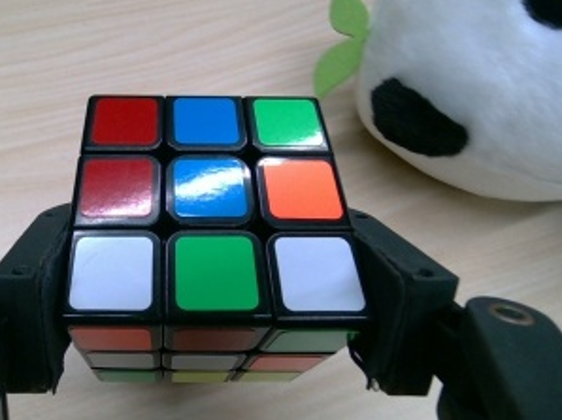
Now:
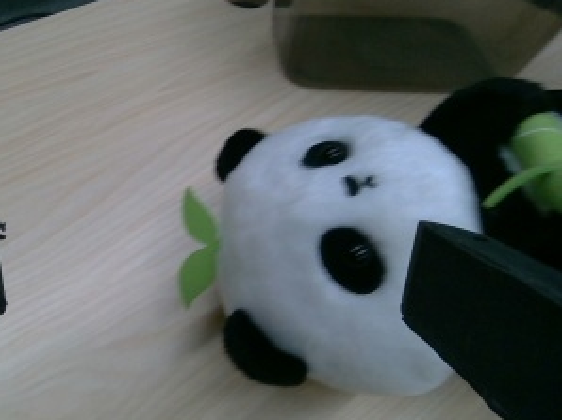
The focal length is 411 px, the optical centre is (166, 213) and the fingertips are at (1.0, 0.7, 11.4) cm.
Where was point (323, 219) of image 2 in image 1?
out of view
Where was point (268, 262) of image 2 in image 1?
[449, 6]
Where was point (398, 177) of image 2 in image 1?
out of view
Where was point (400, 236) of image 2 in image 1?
out of view
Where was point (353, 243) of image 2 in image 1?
out of view
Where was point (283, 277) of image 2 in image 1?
[468, 17]
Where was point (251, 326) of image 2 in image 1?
[408, 88]
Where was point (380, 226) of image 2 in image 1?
out of view
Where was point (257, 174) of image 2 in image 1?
out of view
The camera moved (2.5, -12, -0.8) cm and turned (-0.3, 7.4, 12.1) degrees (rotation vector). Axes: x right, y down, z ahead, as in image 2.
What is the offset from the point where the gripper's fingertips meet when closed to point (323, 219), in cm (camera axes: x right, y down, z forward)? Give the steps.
Same point in image 1: out of view, so can't triangulate
Depth by eye ≈ 16.6 cm
Right of the camera = (x - centre x) · depth / focal length = (323 - 166) · 16.6 / 411 = 6.3 cm
Down from the camera = (y - centre y) · depth / focal length = (219 - 213) · 16.6 / 411 = 0.2 cm
From the fingertips = (right, down, depth) - fingertips = (6.3, 0.2, 16.6) - (1.0, 0.7, 11.4) = (5.3, -0.5, 5.2) cm
Would closing now pinch that exact spot? no
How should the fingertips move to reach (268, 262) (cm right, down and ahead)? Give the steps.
Same point in image 1: (449, 6)
Lens distortion: small
With the camera's turn undone = (449, 6) rotated by (0.3, -7.4, -12.1) degrees = (333, -28)
Parallax in y = -28 - 262 = -290 px
Pixels from centre = -28 - 213 = -241 px
Depth = (focal length · move down - pixels from centre · move ahead) / parallax = (411 · (-12) - (-241) · (-0.8)) / (-290) = (-4932 - 192.8) / (-290) = -5124.8 / (-290) = 17.7 cm
Right of the camera = (x - centre x) · depth / focal length = (268 - 166) · 17.7 / 411 = 4.4 cm
Down from the camera = (y - centre y) · depth / focal length = (262 - 213) · 17.7 / 411 = 2.1 cm
From the fingertips = (right, down, depth) - fingertips = (4.4, 2.1, 17.7) - (1.0, 0.7, 11.4) = (3.4, 1.4, 6.3) cm
Would closing now pinch that exact spot? no
